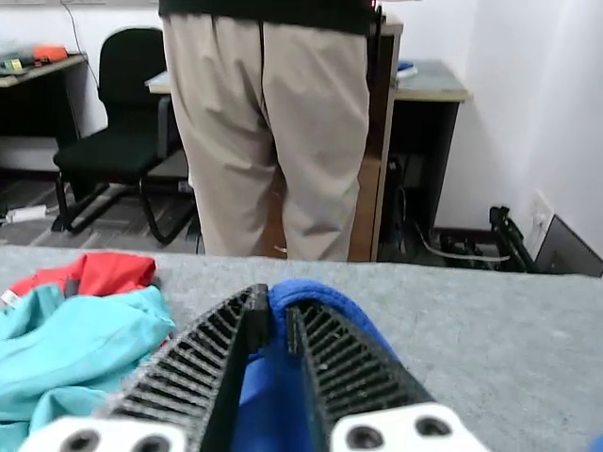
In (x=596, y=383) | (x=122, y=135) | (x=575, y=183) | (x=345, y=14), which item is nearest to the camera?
(x=596, y=383)

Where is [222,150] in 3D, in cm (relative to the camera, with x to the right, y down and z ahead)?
(-11.3, -12.0, 71.5)

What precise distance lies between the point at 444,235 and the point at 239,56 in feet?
3.468

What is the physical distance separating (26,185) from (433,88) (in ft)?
7.048

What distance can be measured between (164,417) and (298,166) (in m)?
0.648

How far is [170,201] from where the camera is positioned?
6.884 ft

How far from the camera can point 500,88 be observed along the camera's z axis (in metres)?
1.236

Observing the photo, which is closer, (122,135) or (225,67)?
(225,67)

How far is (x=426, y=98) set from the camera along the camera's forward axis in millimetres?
1155

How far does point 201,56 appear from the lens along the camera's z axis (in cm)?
63.4

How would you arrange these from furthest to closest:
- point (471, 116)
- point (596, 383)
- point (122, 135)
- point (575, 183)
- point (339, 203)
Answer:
point (122, 135)
point (471, 116)
point (575, 183)
point (339, 203)
point (596, 383)

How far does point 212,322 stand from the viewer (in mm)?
114

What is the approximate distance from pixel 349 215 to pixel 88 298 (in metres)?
0.496

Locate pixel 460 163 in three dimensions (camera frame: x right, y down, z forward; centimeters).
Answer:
(53.3, -18.4, 134.7)

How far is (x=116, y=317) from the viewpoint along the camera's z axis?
0.401 metres

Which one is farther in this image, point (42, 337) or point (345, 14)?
point (345, 14)

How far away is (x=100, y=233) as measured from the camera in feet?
6.150

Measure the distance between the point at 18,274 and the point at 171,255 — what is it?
0.197 m

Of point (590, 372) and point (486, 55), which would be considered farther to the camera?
point (486, 55)

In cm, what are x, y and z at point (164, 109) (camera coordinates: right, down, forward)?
(-45.6, -40.7, 155.6)

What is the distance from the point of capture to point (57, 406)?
0.344m

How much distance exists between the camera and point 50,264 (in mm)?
582

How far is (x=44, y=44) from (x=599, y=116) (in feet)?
6.718
